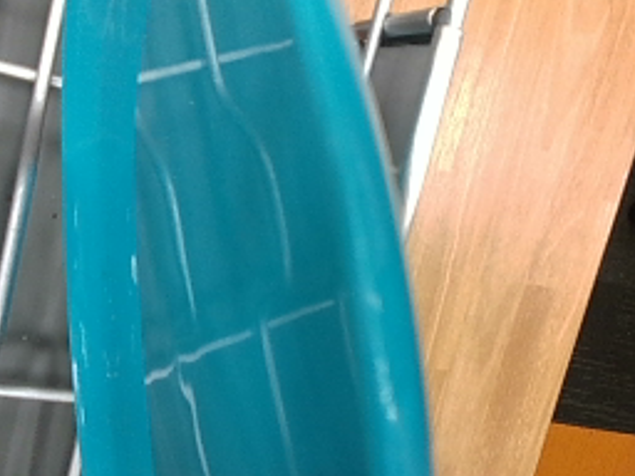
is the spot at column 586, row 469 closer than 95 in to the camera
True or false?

true

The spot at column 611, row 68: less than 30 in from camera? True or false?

true

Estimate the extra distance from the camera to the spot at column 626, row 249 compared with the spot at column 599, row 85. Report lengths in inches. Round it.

38 in behind.

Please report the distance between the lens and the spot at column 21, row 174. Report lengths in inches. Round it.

It's about 8 in away.

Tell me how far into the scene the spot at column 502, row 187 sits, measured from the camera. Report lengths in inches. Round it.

Estimated at 13 in.

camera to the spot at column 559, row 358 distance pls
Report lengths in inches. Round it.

Looks like 14 in.

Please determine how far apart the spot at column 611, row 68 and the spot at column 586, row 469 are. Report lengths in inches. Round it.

Best guess: 47 in.

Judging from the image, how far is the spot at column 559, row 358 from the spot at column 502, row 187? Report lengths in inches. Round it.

Around 4 in.

